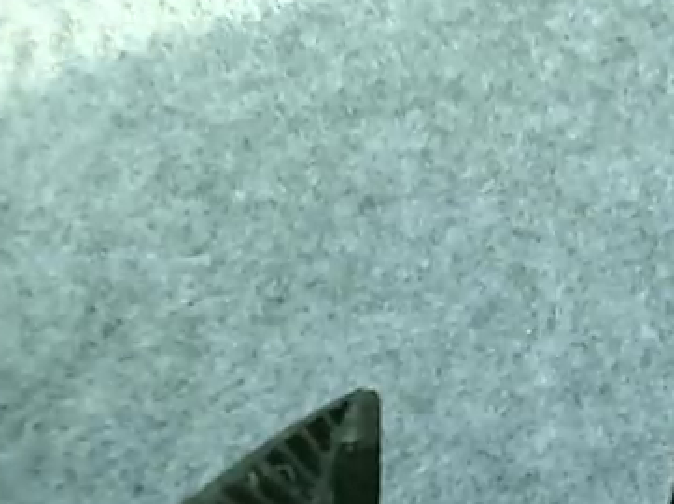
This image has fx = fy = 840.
Query: Range to the spot at pixel (x=482, y=432)? [centimetres] Leave out the unit.
Result: 14.4
Query: Tell me how far into the scene the spot at pixel (x=477, y=432) sits, measured from the camera. [centimetres] Leave out the unit.
Result: 14.4
Query: Checking: how far is the spot at pixel (x=114, y=482) from my camera right now? [centimetres] Leave out the unit.
Result: 14.0
Query: Determine whether the spot at pixel (x=200, y=331) is positioned at a distance of less than 6 centimeters from the camera. Return a boolean.
Result: False
